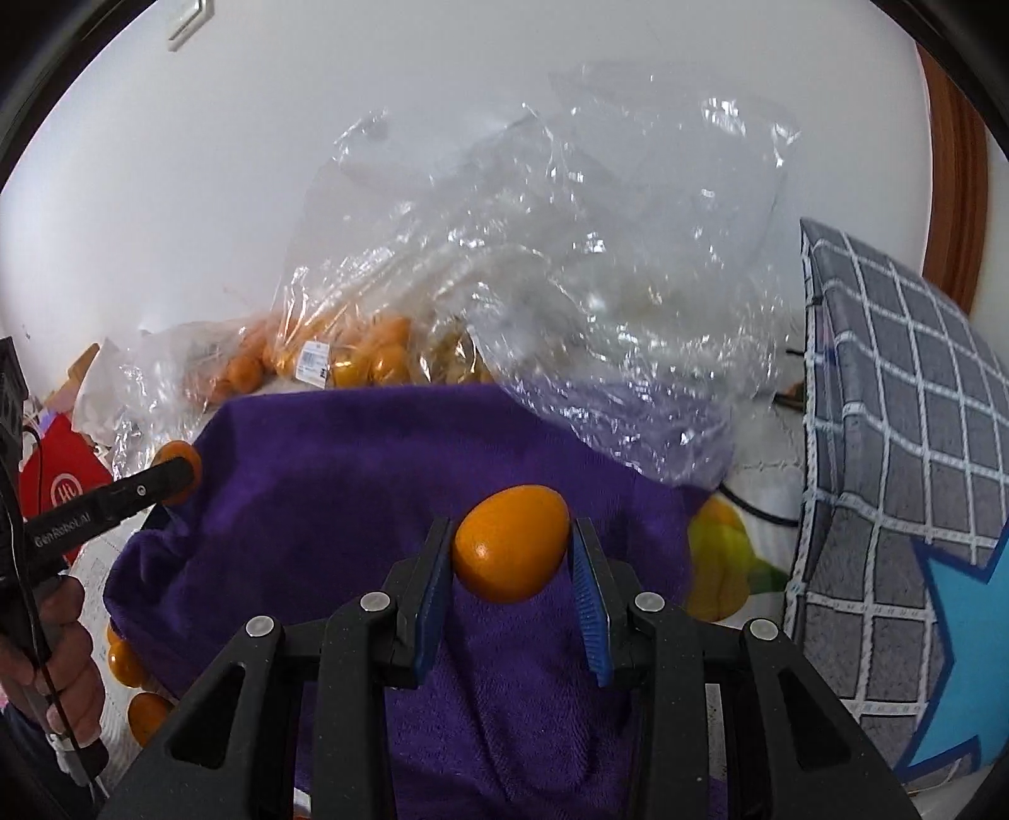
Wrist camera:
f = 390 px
Operator: need width of the large orange at (x=509, y=545)
[millimetres]
Robot: 31 millimetres wide.
